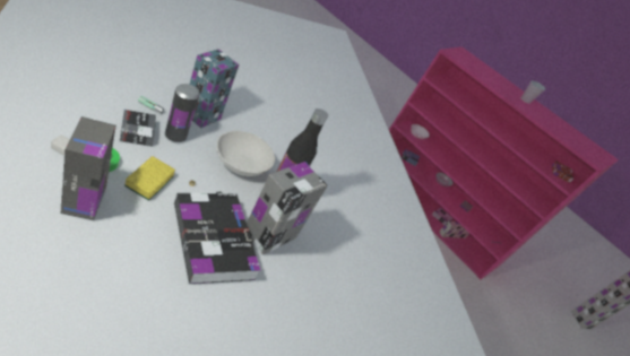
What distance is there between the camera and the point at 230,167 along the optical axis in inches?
40.05

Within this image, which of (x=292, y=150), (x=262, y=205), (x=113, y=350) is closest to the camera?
(x=113, y=350)

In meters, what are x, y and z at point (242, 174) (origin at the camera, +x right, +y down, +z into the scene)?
(-0.159, -0.008, 1.029)

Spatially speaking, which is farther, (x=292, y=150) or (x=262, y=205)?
(x=292, y=150)

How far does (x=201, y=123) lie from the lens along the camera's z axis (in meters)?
1.111

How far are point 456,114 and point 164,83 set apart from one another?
1.860 meters

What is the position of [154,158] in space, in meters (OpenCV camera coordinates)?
(-0.335, -0.040, 0.955)

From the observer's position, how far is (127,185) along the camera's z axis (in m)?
0.900

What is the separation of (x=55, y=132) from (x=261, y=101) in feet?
1.826

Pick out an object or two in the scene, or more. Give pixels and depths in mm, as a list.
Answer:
- can [181, 112]: 989 mm
- box [138, 128]: 991 mm
- book [215, 239]: 866 mm

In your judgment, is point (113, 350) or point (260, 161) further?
point (260, 161)

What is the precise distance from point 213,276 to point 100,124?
32.8cm

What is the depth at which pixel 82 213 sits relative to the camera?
80.3 centimetres

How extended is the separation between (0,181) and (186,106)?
0.382 meters

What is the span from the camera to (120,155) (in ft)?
3.136

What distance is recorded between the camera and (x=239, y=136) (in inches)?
43.63

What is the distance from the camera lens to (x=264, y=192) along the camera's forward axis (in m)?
0.872

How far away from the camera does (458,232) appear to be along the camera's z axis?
2.676 m
